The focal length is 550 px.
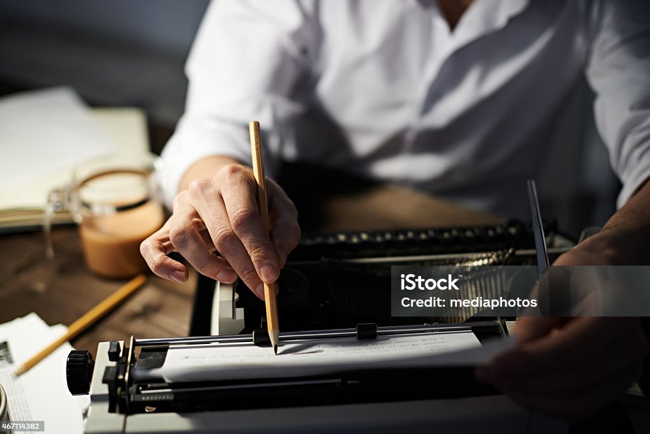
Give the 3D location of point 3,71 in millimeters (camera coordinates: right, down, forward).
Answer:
(-1050, -475, 1800)

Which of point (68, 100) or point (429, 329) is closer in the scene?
point (429, 329)

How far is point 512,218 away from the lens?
91cm

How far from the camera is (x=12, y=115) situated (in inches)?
50.8

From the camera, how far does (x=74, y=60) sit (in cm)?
196

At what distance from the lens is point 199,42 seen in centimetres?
112

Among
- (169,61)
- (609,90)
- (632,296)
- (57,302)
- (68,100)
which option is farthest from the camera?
(169,61)

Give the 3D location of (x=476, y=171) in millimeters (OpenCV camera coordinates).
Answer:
(350, -104, 1268)

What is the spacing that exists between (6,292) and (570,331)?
2.60ft

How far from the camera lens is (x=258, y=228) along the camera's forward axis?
0.60 metres

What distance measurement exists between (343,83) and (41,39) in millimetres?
1481

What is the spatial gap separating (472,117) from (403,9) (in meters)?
0.27

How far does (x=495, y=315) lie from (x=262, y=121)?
578 mm

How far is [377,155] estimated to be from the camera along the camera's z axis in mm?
1249

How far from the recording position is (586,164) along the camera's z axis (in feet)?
7.00

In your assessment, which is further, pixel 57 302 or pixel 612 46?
pixel 612 46

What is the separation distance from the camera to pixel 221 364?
0.51m

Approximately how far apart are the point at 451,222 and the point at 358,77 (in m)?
0.38

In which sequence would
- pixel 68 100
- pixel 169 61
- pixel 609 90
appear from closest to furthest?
1. pixel 609 90
2. pixel 68 100
3. pixel 169 61

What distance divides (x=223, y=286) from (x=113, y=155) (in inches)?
27.1

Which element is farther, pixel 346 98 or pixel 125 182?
pixel 346 98

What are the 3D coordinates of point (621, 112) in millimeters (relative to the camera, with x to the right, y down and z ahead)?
(514, -181, 953)

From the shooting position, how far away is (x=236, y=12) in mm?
1070
